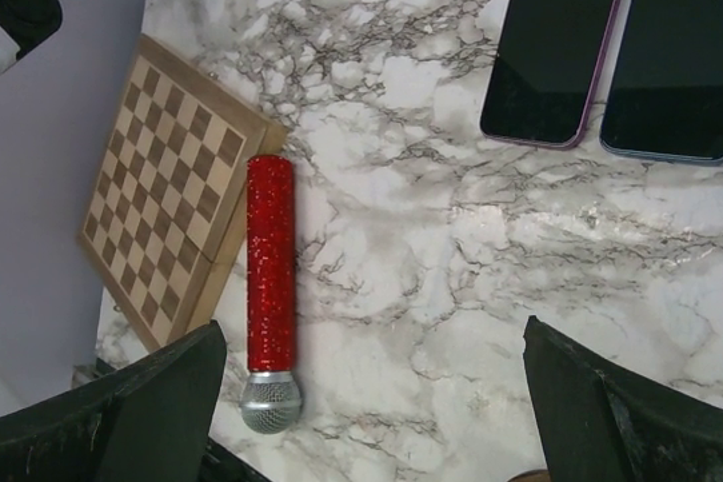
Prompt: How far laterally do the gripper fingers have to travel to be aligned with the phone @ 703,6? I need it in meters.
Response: right by 0.170 meters

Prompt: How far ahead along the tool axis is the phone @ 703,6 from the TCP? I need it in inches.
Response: about 7.8 inches

